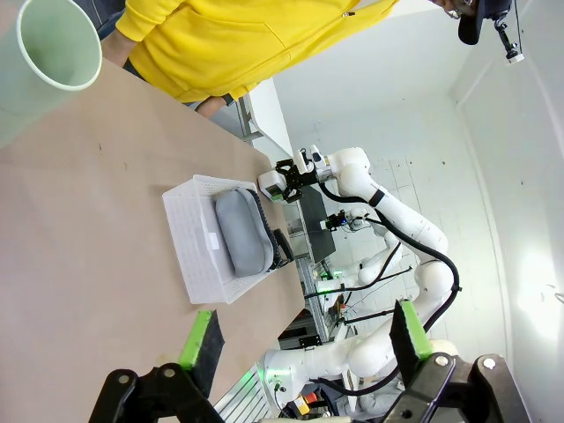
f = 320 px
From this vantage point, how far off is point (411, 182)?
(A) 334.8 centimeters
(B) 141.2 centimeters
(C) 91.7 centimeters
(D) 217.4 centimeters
A
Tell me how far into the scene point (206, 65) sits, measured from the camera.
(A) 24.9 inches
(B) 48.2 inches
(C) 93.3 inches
A
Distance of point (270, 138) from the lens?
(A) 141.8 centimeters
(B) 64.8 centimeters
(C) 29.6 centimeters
A
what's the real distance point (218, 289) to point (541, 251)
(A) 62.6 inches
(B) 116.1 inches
B
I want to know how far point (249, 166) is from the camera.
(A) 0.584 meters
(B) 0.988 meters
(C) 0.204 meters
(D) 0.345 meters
B
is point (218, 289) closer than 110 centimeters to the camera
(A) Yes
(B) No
A
